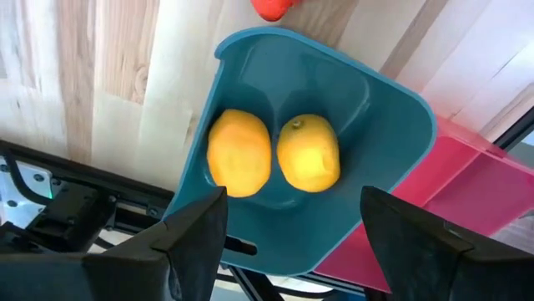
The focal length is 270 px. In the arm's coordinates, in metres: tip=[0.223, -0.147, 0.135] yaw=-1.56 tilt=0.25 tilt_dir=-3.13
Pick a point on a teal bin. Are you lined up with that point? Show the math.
Teal bin: at (388, 143)
Going straight down, the gripper lands at: (282, 80)
Gap right in the picture ≈ 0.081 m
Gap up in the picture ≈ -0.033 m
Picture right, in the arm's axes = (cos(yaw), sin(yaw)) = (cos(-1.56), sin(-1.56)) = (0.011, -1.000)
Picture up, in the arm's axes = (-sin(yaw), cos(yaw)) = (1.000, 0.011)
Move = gap right × picture right + gap up × picture up = 0.081 × (0.011, -1.000) + (-0.033) × (1.000, 0.011) = (-0.032, -0.081) m
Goal = tip + move = (0.223, -0.147) + (-0.032, -0.081) = (0.191, -0.228) m
Length of the move = √((-0.032)² + (-0.081)²) = 0.087 m
Lined up (within 0.02 m)? 0.087 ≥ 0.02, so no
